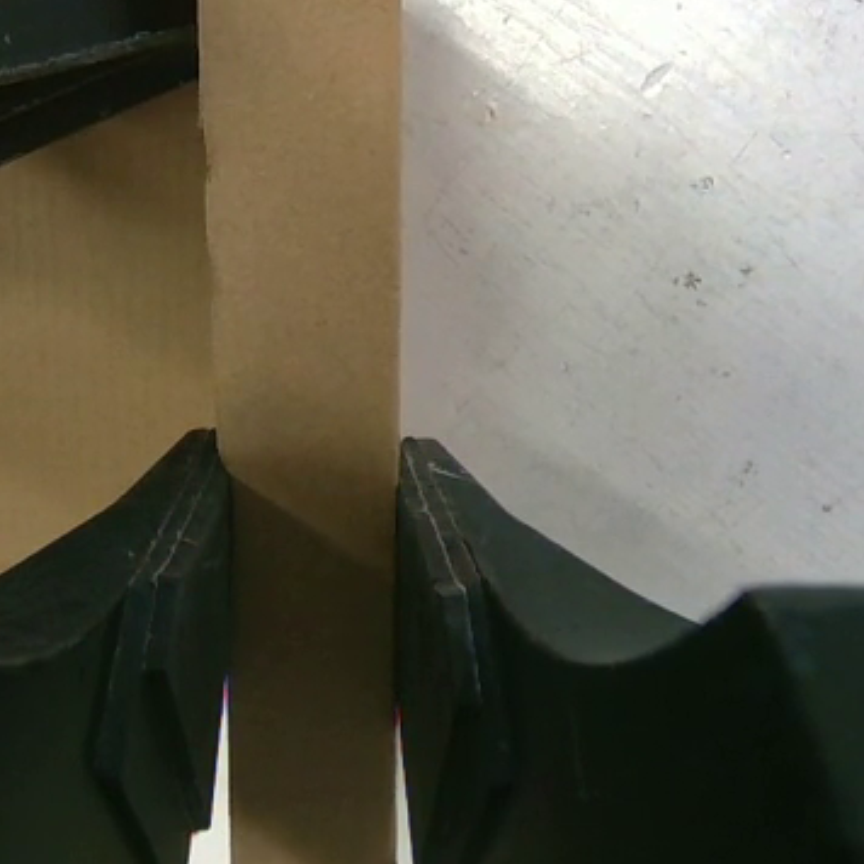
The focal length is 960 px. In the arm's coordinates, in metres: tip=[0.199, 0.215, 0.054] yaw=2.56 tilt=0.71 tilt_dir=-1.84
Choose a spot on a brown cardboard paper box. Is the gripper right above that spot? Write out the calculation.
Brown cardboard paper box: at (37, 324)
Going straight down, the gripper lands at: (296, 417)
Gap right in the image ≈ -0.067 m
Gap up in the image ≈ 0.003 m
Image right, in the arm's axes = (cos(yaw), sin(yaw)) = (cos(2.56), sin(2.56)) = (-0.836, 0.549)
Image up, in the arm's axes = (-sin(yaw), cos(yaw)) = (-0.549, -0.836)
Move = gap right * image right + gap up * image up = -0.067 * (-0.836, 0.549) + 0.003 * (-0.549, -0.836) = (0.054, -0.039) m
New position = tip + move = (0.199, 0.215) + (0.054, -0.039) = (0.253, 0.176) m
Distance to move = sqrt(0.054^2 + (-0.039)^2) = 0.067 m
Lined up (within 0.02 m)? 0.067 >= 0.02, so no
